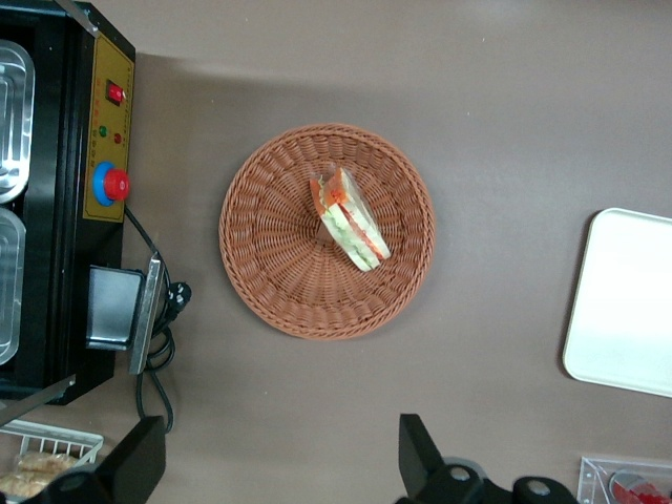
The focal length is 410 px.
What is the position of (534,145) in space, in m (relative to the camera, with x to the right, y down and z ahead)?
(0.294, -0.168, 0.607)

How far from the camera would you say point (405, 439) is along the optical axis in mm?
133

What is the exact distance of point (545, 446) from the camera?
0.62m

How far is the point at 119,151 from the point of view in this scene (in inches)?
21.85

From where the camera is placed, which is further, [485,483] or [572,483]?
[572,483]

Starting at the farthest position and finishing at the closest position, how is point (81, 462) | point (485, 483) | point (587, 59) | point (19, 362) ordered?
point (587, 59) → point (81, 462) → point (19, 362) → point (485, 483)

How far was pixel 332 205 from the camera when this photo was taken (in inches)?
18.63

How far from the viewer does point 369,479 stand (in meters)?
0.61

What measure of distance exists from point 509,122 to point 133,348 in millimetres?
615

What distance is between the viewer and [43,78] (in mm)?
451

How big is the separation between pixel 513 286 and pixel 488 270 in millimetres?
46

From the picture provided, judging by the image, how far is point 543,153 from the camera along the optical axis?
60.8 centimetres

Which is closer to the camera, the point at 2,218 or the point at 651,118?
the point at 2,218

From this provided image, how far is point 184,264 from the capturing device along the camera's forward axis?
0.60 meters

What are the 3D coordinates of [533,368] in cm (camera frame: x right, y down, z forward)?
(29.6, 16.9, 61.6)

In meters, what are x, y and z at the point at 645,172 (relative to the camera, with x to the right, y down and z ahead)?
(0.463, -0.128, 0.612)

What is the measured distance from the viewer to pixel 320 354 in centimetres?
60.8

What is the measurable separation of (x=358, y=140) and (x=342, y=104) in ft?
0.28

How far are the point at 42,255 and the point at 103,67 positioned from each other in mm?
240

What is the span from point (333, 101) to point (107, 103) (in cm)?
30.0

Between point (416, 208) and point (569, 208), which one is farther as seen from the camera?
point (569, 208)

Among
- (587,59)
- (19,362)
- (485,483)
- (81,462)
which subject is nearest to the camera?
(485,483)

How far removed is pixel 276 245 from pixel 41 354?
1.008 feet
